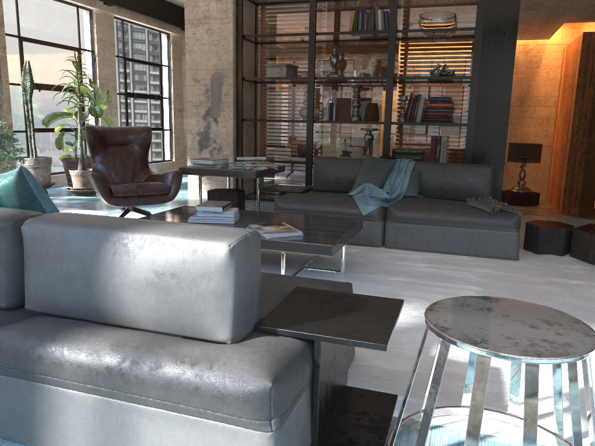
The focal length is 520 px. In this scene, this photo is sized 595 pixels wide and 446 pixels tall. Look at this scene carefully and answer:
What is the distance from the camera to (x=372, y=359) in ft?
7.37

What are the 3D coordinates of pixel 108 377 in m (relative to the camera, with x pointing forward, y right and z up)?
(1.46, -0.53, -0.44)

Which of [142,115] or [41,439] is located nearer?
[41,439]

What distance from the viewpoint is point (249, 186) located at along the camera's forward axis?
23.6 ft

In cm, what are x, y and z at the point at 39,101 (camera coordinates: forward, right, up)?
(733, -367, 173)

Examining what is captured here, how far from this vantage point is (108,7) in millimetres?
8356

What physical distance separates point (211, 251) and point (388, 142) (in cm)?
486

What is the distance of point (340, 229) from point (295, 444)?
2075mm

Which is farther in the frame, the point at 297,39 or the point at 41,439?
the point at 297,39

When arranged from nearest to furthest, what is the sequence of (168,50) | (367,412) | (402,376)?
(367,412), (402,376), (168,50)

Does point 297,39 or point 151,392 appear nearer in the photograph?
point 151,392

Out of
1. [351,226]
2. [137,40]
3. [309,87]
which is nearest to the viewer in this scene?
[351,226]

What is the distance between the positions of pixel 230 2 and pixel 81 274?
5.46 m

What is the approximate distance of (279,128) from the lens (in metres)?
7.08

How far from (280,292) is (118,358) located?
685 millimetres

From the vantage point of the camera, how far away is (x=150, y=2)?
30.0 feet

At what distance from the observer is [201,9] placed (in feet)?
21.0

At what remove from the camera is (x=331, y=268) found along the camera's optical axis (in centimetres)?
362

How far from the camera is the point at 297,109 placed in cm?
696

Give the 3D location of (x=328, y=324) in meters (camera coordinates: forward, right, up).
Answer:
(1.62, 0.10, -0.32)

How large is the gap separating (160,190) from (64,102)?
4.11m

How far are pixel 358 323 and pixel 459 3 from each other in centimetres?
562

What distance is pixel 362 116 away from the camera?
6609mm
